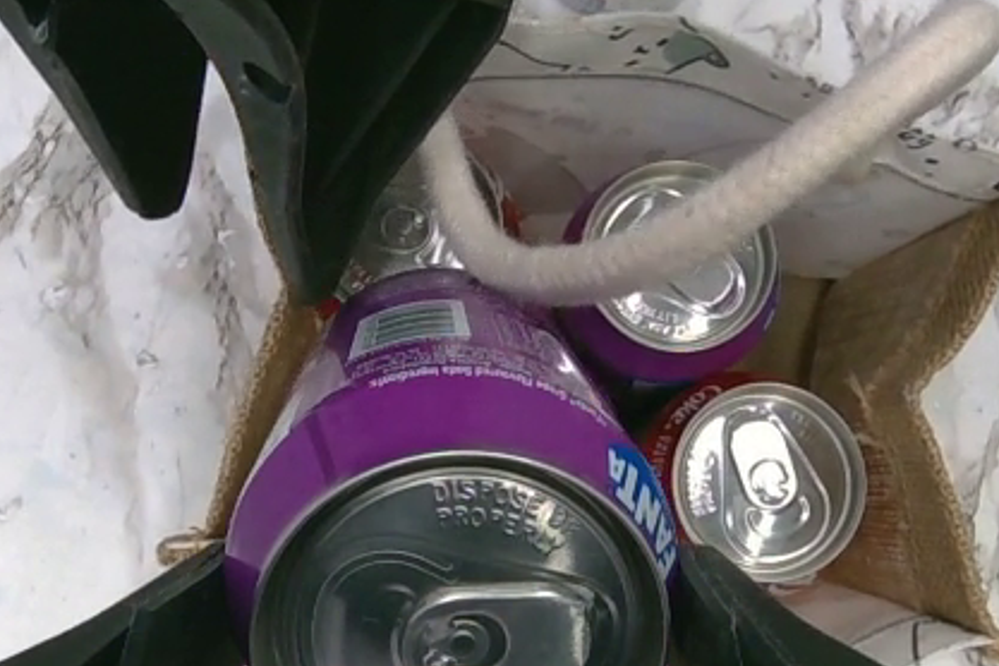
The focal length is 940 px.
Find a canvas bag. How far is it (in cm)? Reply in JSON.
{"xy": [901, 252], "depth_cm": 28.4}
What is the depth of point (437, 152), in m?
0.21
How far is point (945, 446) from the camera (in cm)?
37.4
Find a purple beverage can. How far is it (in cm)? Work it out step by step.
Location: (453, 528)
Edge pixels: (259, 460), (662, 661)
Apparent size = √((662 - 259)² + (661 - 460)²) = 450 px
Real size ≈ 5.9 cm
Distance from the camera = focal length · real size / apparent size = 940 · 5.9 / 450 = 12.3 cm
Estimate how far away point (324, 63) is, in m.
0.17
